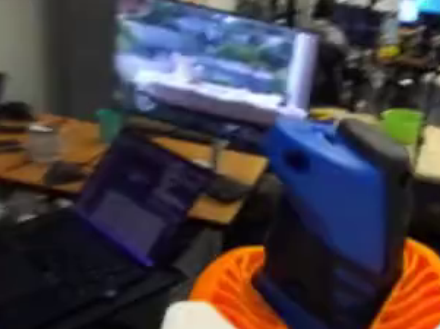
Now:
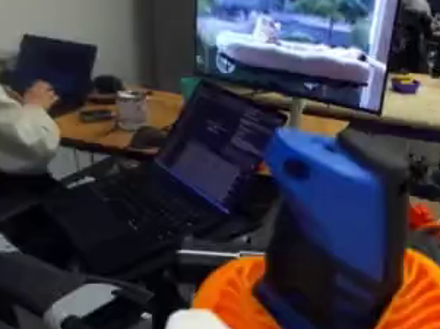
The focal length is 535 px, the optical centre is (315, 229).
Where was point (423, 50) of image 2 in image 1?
[339, 81]
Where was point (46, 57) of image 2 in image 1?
out of view
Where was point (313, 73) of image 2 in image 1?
[235, 116]
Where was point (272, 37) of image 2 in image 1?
[194, 78]
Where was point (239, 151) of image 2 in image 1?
[162, 203]
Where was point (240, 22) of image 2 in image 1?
[161, 62]
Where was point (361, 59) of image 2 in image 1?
[282, 105]
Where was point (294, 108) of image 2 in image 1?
[215, 146]
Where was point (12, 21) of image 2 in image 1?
out of view
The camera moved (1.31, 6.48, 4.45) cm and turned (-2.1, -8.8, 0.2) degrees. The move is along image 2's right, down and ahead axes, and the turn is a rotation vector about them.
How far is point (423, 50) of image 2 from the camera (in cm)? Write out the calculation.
In image 1: (339, 81)
Lens distortion: small
With the camera's turn undone = (339, 81) rotated by (2.1, 8.8, -0.2) degrees = (423, 56)
Parallax in y = 56 - 50 = 6 px, too small to triangulate
Estimated depth: about 500.9 cm
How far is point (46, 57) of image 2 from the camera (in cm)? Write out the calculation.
In image 1: out of view, so can't triangulate
Estimated depth: about 222.2 cm
